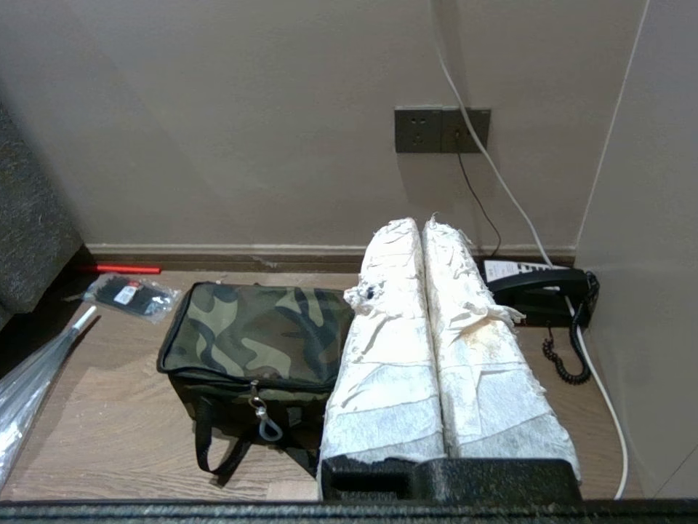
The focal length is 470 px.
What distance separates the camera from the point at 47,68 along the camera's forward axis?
0.88 meters

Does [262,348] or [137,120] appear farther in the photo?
[137,120]

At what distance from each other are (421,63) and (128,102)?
1.801 ft

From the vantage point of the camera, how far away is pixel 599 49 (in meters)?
0.74

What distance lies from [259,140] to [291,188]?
0.384ft

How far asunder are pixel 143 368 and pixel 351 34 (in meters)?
0.75

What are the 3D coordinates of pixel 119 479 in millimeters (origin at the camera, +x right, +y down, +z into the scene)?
(-382, 364, 800)

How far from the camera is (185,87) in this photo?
87.0 centimetres

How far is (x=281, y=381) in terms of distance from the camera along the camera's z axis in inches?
28.38

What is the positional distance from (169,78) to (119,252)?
1.603 ft

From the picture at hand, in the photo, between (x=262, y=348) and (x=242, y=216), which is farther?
(x=242, y=216)

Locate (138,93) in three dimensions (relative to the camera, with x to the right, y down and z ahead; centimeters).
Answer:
(-38.8, -31.1, 89.0)

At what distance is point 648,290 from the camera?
684 mm

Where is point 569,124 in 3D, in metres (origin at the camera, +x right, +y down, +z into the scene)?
(0.403, -0.251, 0.828)

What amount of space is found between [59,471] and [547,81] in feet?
3.51

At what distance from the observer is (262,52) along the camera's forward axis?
81.0 centimetres

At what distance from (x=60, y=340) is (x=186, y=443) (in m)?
0.40

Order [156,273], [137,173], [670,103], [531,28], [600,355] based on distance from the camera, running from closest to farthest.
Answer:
[670,103] < [531,28] < [600,355] < [137,173] < [156,273]

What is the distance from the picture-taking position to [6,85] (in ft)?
2.97

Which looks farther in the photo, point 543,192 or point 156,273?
point 156,273

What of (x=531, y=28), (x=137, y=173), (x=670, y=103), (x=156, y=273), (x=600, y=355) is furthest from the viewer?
(x=156, y=273)

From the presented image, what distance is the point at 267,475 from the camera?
30.67 inches

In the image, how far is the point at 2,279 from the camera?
903mm
